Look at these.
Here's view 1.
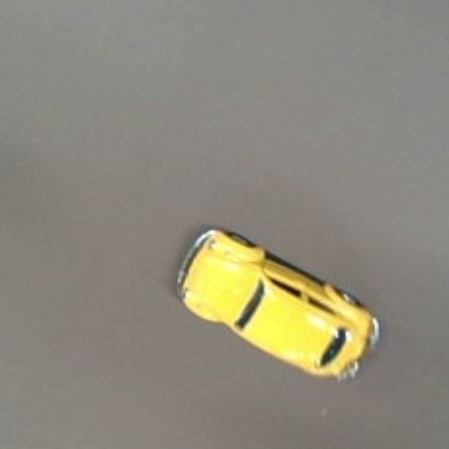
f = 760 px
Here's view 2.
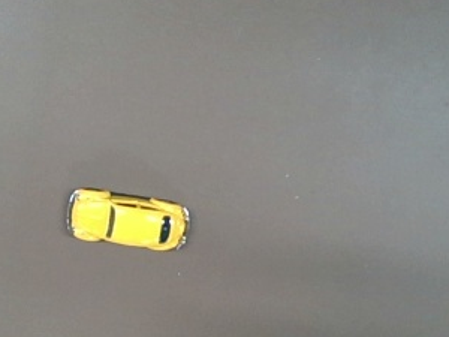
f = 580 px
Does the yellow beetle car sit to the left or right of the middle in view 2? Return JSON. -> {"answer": "left"}
